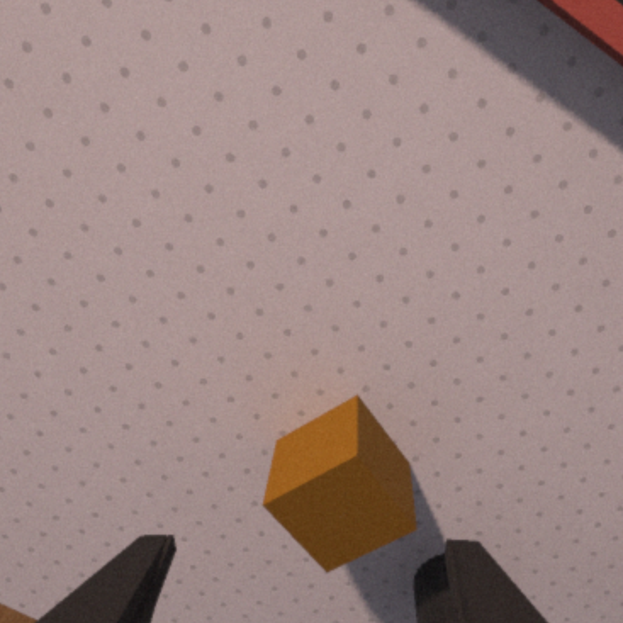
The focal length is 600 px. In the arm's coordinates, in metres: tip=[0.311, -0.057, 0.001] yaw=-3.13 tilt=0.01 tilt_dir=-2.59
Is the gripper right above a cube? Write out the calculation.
Cube: at (342, 486)
Spot straight below the gripper: (316, 487)
Error right in the image ~ 0.006 m
Error up in the image ~ 0.000 m
Image right, in the arm's axes = (cos(yaw), sin(yaw)) = (cos(-3.13), sin(-3.13)) = (-1.000, -0.012)
Image up, in the arm's axes = (-sin(yaw), cos(yaw)) = (0.012, -1.000)
Move = error right * image right + error up * image up = 0.006 * (-1.000, -0.012) + 0.000 * (0.012, -1.000) = (-0.006, 0.000) m
New position = tip + move = (0.311, -0.057) + (-0.006, 0.000) = (0.305, -0.057) m
Length of the move = sqrt((-0.006)**2 + 0.000**2) = 0.006 m
Lined up (within 0.02 m)? 0.006 < 0.02, so yes
